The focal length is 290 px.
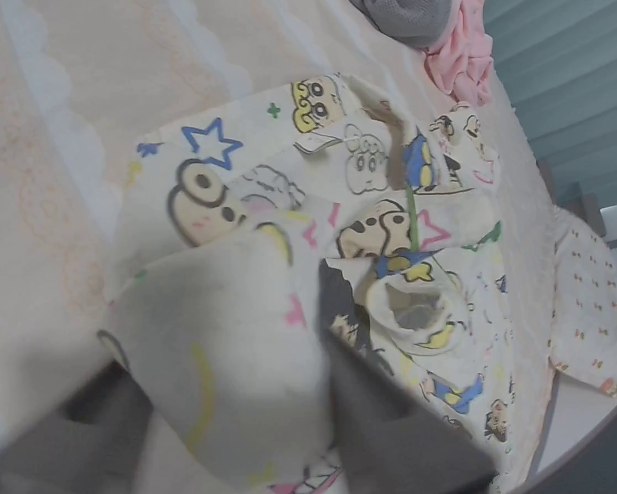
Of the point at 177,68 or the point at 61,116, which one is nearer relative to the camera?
the point at 61,116

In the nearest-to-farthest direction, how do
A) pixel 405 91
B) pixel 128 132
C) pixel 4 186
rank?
pixel 4 186
pixel 128 132
pixel 405 91

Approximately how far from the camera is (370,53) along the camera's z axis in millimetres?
207

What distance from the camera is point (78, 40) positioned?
6.8 cm

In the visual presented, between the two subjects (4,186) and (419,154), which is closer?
(4,186)

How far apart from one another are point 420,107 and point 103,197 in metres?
0.277

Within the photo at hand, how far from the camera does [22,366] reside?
0.058m

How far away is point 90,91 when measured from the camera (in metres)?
0.073

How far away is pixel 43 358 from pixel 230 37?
0.526 feet

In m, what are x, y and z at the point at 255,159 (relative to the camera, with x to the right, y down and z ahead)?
(-0.022, -0.037, 0.118)

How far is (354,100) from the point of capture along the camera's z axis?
0.173 metres

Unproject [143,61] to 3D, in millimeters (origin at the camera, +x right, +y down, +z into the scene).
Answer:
(-66, -74, 87)

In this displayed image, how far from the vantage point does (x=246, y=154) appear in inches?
4.50

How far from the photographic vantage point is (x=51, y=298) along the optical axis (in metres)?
0.065

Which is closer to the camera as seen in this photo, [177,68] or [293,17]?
[177,68]

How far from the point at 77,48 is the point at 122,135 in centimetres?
4.4

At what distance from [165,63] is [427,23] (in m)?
0.260

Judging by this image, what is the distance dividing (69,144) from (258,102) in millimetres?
83

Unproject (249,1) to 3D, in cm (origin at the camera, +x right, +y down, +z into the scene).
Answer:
(-2.9, -14.5, 12.9)

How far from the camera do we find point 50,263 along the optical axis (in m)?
0.065

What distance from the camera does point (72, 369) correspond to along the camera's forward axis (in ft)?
0.227

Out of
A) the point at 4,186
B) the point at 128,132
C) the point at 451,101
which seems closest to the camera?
the point at 4,186

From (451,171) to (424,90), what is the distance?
4.67 inches
